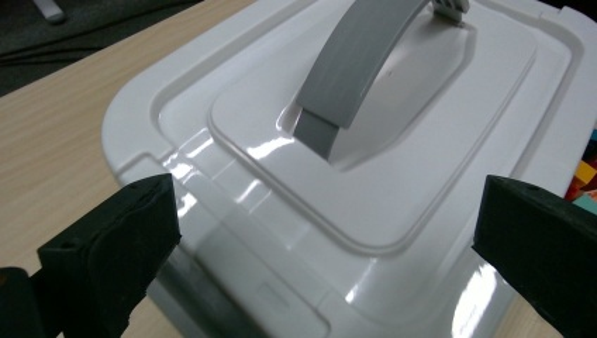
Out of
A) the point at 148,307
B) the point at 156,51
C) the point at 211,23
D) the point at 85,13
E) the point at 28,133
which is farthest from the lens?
the point at 85,13

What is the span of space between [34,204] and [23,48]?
4.643 ft

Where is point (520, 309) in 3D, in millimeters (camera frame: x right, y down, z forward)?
(164, 104, 224)

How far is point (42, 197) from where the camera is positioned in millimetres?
244

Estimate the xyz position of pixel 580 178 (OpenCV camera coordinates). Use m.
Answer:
(0.228, 0.007, 0.245)

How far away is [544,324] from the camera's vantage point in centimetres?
22.0

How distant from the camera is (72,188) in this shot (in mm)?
251

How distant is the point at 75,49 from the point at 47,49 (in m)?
0.108

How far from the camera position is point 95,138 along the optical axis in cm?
27.8

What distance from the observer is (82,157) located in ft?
0.880

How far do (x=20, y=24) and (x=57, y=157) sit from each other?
1516mm

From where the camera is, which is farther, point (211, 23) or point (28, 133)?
point (211, 23)

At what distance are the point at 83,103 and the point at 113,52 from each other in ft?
0.243

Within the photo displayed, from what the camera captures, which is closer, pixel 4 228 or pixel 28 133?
pixel 4 228

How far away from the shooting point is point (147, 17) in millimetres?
1342

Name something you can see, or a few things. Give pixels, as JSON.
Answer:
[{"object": "lid", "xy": [393, 183]}]

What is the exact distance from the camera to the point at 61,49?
4.006 feet

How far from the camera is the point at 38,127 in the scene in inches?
11.12
